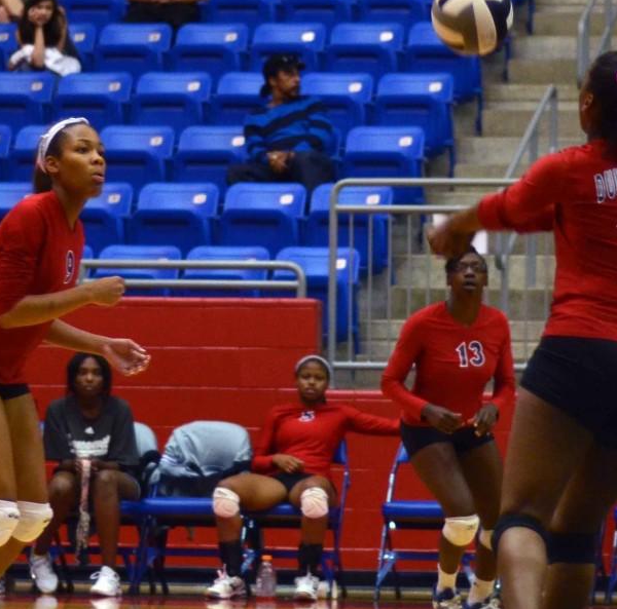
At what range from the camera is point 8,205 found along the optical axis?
1320 cm

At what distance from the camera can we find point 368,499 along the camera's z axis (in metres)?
11.7

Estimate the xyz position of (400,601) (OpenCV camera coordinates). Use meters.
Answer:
(0.54, 1.74, 10.94)

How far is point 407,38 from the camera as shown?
14732 millimetres

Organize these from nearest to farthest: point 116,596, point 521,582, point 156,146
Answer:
point 521,582, point 116,596, point 156,146

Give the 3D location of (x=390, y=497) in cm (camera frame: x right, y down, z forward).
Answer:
(49, 115, 1107)

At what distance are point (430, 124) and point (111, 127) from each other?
237 cm

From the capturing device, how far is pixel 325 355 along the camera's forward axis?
1173 cm

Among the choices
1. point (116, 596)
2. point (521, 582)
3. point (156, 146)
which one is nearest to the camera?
point (521, 582)

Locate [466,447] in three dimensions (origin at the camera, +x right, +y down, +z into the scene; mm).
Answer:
(789, 714, 9308)

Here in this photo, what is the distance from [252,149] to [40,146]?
19.9 ft

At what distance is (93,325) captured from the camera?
11938mm

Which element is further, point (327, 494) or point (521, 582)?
point (327, 494)

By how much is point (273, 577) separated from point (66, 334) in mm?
4419

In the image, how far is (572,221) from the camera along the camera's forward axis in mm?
5347

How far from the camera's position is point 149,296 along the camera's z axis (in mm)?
12074

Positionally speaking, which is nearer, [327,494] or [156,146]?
[327,494]

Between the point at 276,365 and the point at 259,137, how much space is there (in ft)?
6.61

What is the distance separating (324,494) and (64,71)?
534 cm

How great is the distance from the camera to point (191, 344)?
11.9m

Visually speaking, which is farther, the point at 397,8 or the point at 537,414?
the point at 397,8

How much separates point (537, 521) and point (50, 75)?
9.96 metres

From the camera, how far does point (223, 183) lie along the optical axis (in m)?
13.5
